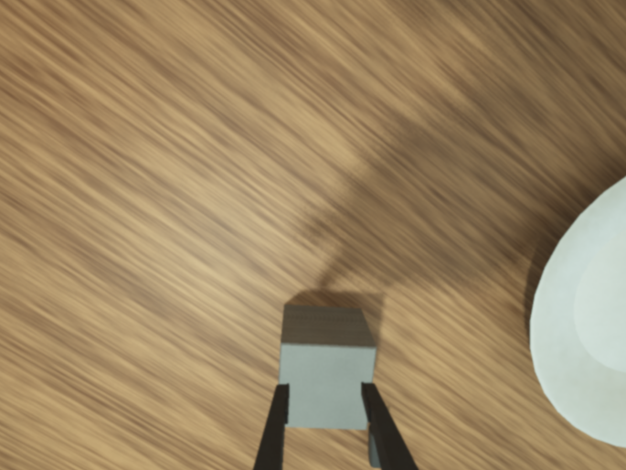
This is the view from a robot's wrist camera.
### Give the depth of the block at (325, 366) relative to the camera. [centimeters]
17.6 centimeters

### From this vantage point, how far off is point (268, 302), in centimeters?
21.7 centimeters

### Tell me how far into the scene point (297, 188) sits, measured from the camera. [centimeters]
20.3 centimeters

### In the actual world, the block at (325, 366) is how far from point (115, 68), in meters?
0.184 meters

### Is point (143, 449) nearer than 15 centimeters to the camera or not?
No

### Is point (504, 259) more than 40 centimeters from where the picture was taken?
No

